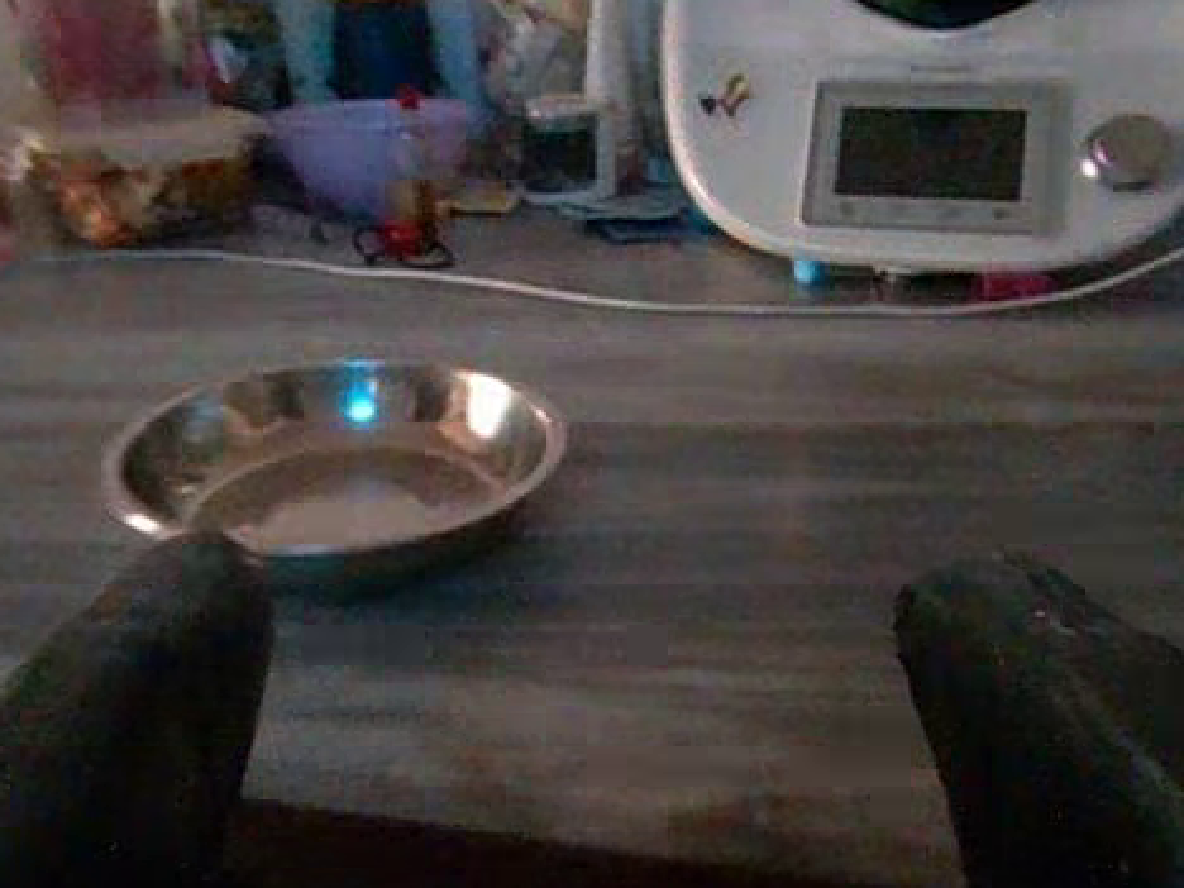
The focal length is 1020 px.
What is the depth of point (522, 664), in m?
0.259
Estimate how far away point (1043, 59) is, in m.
0.510
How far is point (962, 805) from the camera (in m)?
0.091
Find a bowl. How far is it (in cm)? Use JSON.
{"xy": [357, 469], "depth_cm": 34.6}
